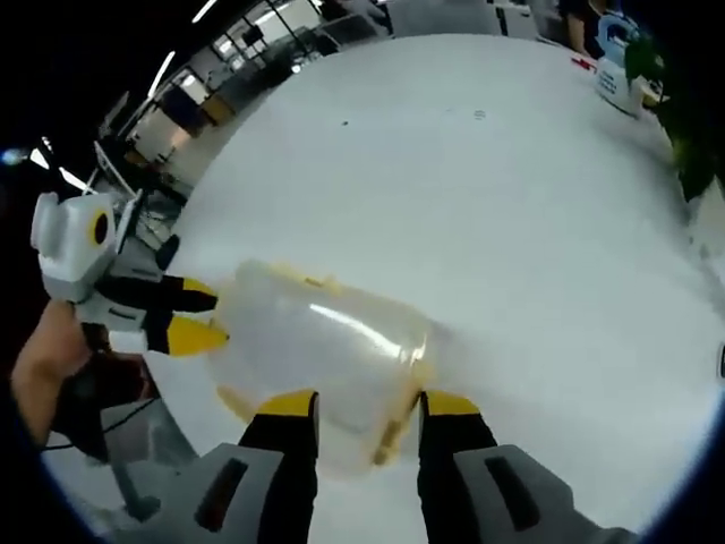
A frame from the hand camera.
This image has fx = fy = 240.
**Question:** I need the actual distance from the spot at pixel (x=338, y=434) to the spot at pixel (x=289, y=145), not the on-screen one. Measure in mm. No need to be exact. Write numbers in words.
**Answer:** four hundred fifty-three millimetres

**Question:** What depth does the camera see the spot at pixel (x=546, y=408) at? Measure in mm. No need to be exact. Write numbers in words.
**Answer:** one hundred twenty-eight millimetres

**Question:** Hey, which is nearer the camera, the spot at pixel (x=306, y=356) or the spot at pixel (x=338, y=434)?
**Answer:** the spot at pixel (x=338, y=434)

**Question:** Looking at this photo, would you say the spot at pixel (x=531, y=329) is nearer to the camera than the spot at pixel (x=289, y=145)? (yes/no)
**Answer:** yes

**Question:** What's the straight distance from the spot at pixel (x=531, y=329) over to the spot at pixel (x=306, y=356)? Measure in mm. No need to be exact. Write numbers in words.
**Answer:** two hundred three millimetres

